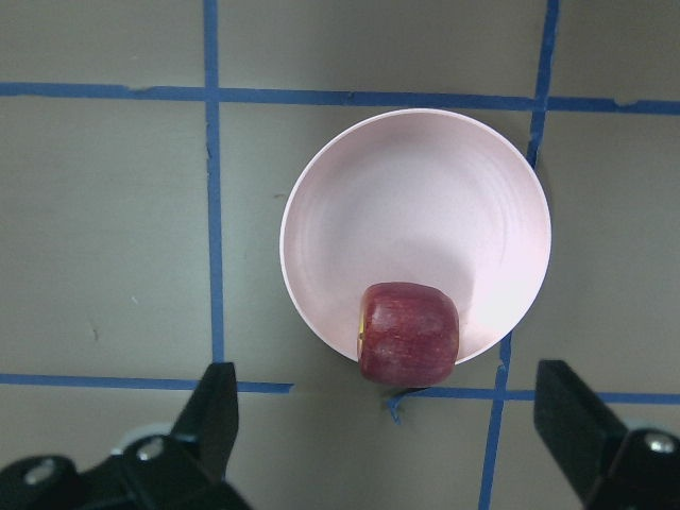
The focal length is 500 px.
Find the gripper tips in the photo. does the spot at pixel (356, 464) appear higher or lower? lower
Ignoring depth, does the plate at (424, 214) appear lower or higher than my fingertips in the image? higher
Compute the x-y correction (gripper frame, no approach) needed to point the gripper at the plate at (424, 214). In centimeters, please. right: 4.1 cm, up: 2.2 cm
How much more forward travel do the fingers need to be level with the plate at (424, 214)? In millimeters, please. about 232 mm
